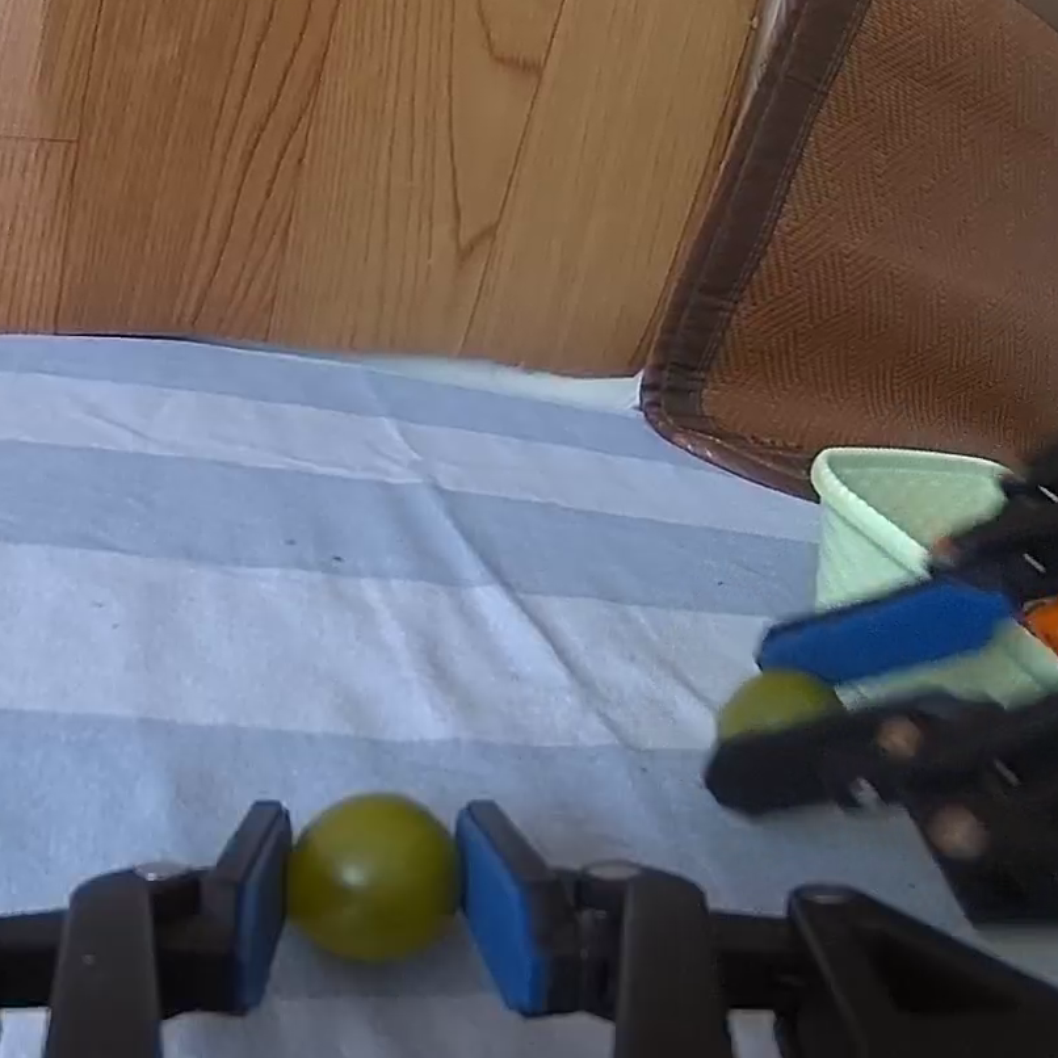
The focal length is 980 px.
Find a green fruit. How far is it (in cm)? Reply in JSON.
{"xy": [374, 867], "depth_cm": 13.8}
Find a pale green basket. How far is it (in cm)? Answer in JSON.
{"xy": [863, 553], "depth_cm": 24.7}
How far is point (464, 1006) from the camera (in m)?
0.150
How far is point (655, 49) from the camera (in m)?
0.356
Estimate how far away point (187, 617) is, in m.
0.219
